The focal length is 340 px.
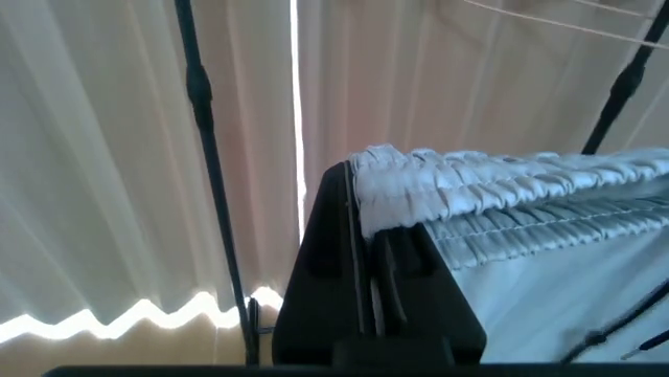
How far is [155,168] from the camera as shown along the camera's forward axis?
79.6cm

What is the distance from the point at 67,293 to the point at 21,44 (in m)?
0.715

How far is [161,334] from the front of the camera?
1049 millimetres

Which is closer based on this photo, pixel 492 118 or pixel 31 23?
pixel 31 23

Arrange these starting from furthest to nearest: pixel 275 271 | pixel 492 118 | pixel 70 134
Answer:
pixel 275 271 > pixel 492 118 > pixel 70 134

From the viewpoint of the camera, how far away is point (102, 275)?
3.200 ft

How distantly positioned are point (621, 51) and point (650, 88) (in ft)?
0.603

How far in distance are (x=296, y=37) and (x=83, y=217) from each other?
2.272ft

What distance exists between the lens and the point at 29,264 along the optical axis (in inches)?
35.58

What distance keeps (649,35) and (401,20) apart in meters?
0.418

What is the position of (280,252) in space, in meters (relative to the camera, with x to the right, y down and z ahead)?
(-0.152, 0.193, 1.021)

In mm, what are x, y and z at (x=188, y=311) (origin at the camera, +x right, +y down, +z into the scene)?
(-461, 399, 1103)

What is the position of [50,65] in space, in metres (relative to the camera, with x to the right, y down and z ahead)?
(-0.513, -0.223, 0.625)

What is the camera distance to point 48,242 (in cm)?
85.8

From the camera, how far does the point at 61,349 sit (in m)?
1.007

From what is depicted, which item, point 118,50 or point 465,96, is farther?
point 465,96

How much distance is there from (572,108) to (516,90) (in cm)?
18.0

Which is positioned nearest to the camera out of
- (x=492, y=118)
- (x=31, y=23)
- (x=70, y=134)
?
(x=31, y=23)

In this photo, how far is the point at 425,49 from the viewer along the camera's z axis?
29.16 inches

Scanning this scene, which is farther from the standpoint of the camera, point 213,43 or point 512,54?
point 512,54

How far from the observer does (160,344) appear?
1027 mm

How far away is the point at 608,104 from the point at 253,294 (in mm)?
1060

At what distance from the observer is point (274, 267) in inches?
42.15
